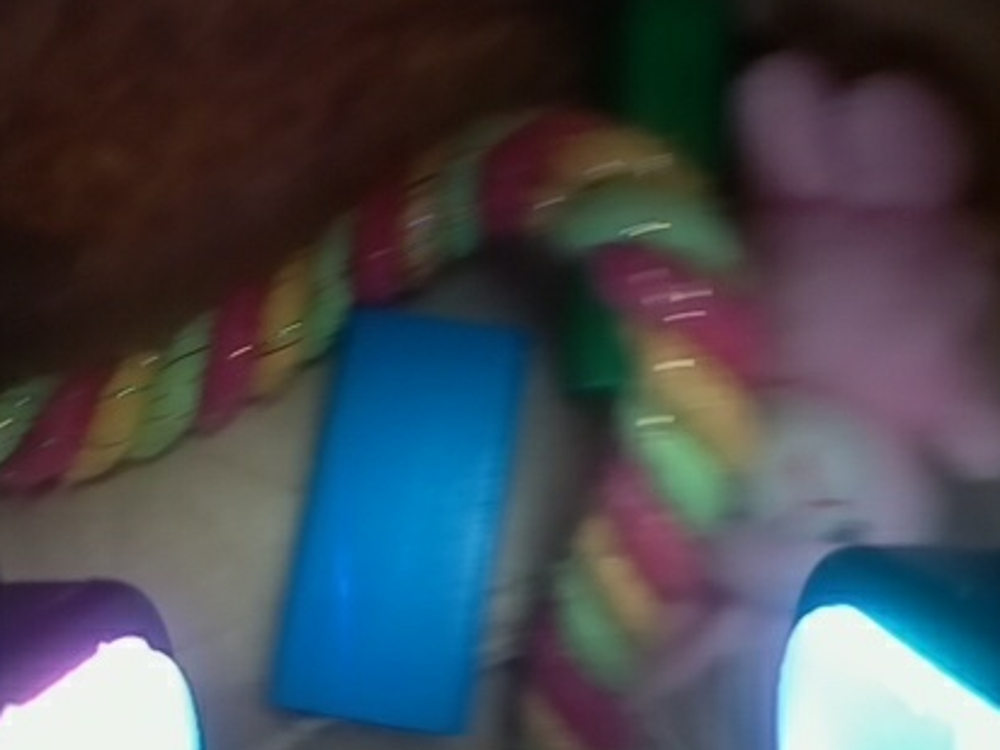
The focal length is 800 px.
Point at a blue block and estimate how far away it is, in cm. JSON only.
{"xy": [406, 506], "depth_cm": 12.7}
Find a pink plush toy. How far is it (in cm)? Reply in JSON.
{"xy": [875, 275], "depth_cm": 11.5}
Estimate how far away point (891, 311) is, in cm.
11.4
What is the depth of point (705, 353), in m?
0.103
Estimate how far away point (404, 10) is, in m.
0.129
